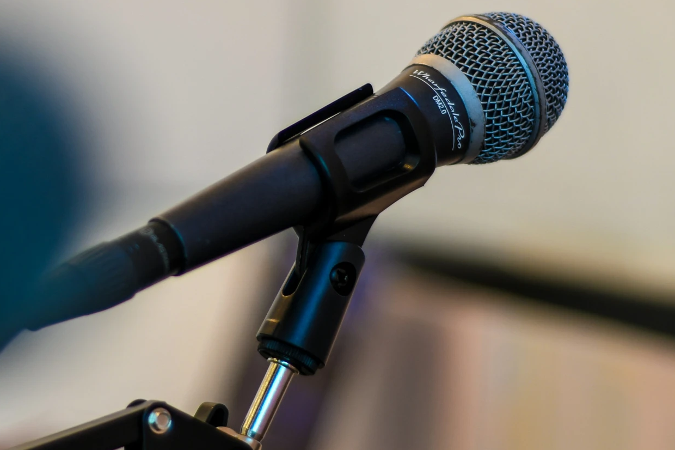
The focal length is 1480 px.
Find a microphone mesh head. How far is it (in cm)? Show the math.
Location: (507, 79)
Opposite edges: (477, 16), (536, 140)
Size in pixels = √((536 - 477)² + (140 - 16)²) = 137 px
Real size ≈ 4.7 cm
Depth = focal length × real size / size in pixels = 1480 × 4.7 / 137 = 50.8 cm
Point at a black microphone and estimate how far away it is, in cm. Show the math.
Location: (342, 158)
Opposite edges: (31, 323), (560, 54)
Size in pixels = √((560 - 31)² + (323 - 54)²) = 593 px
Real size ≈ 18.9 cm
Depth = focal length × real size / size in pixels = 1480 × 18.9 / 593 = 47.2 cm
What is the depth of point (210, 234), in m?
0.440
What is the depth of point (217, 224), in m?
0.441
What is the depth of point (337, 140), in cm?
46.2
